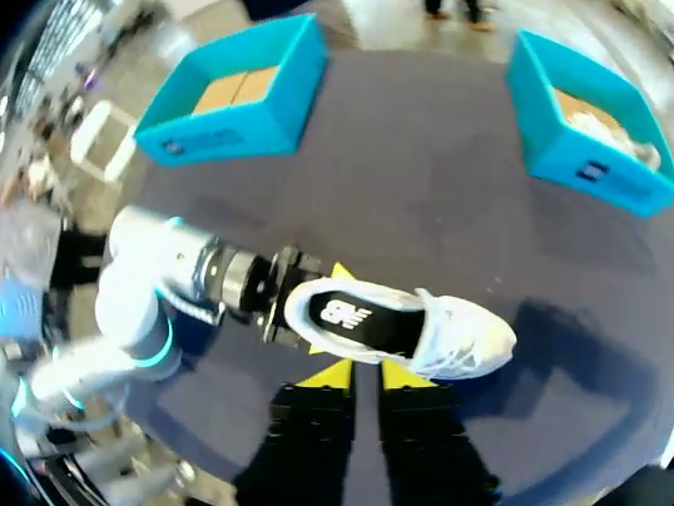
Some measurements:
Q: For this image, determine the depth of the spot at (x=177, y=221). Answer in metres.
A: 0.330 m
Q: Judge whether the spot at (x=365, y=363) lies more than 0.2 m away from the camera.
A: yes
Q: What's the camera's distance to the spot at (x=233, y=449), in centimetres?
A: 34.8 cm
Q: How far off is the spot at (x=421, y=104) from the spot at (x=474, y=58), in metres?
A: 0.245 m
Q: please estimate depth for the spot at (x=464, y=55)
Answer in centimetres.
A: 44.3 cm
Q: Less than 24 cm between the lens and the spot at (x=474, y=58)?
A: no
